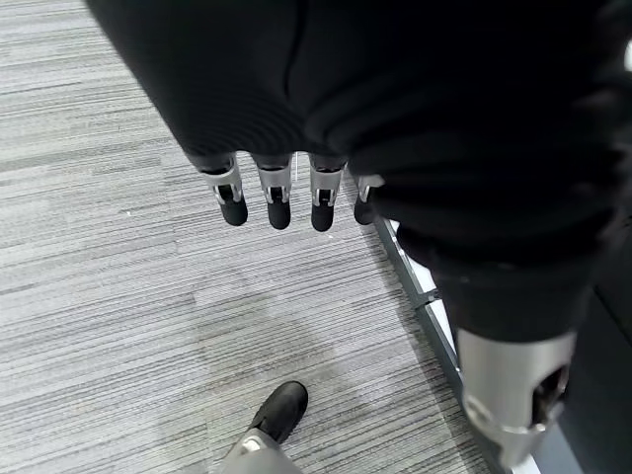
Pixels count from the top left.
Query: How far off is the spot at pixel (151, 311) from whoever took this picture?
Result: 631 millimeters
Query: how far away is the spot at pixel (33, 99) from the spot at pixel (272, 255)
Result: 795 millimeters
Query: Less than 1000 millimeters between the lens and the spot at pixel (34, 301)? Return a boolean.
Result: true
Query: Distance from camera to the spot at pixel (272, 255): does it exceed 1200 millimeters? Return a boolean.
Result: false
Query: Find the distance between the spot at pixel (248, 132) and the spot at pixel (151, 311).
Result: 670 millimeters
Query: How far is it from the spot at pixel (321, 360) over to the spot at pixel (34, 301)?
Result: 580 millimeters
